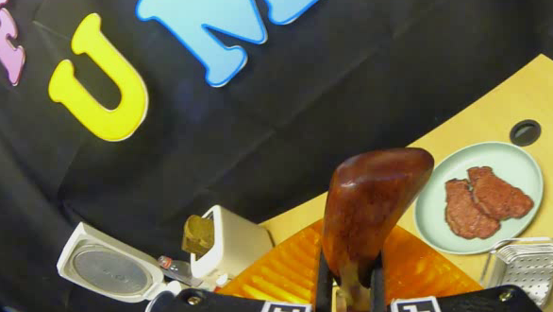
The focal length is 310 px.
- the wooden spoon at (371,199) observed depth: 7.8 centimeters
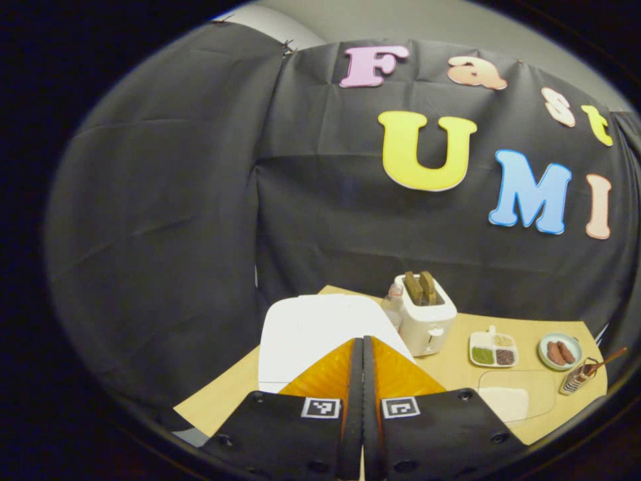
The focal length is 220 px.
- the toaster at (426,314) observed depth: 42.0 centimeters
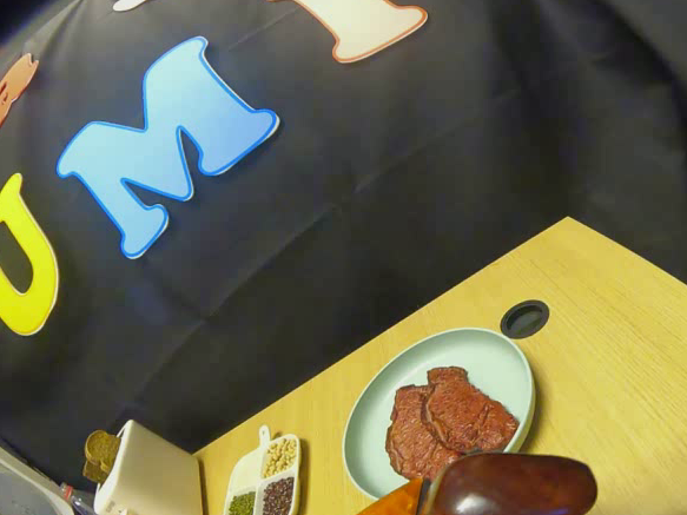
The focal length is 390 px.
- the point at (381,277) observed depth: 59.5 centimeters
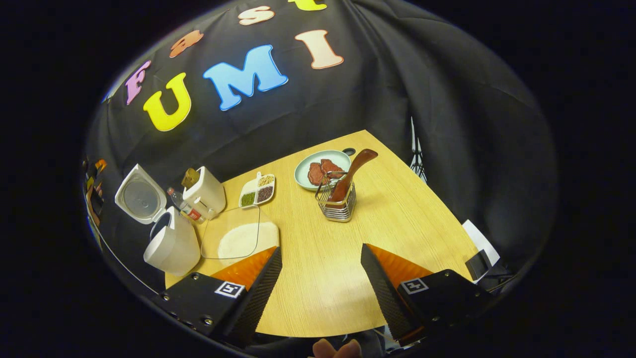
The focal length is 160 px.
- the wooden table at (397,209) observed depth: 35.2 centimeters
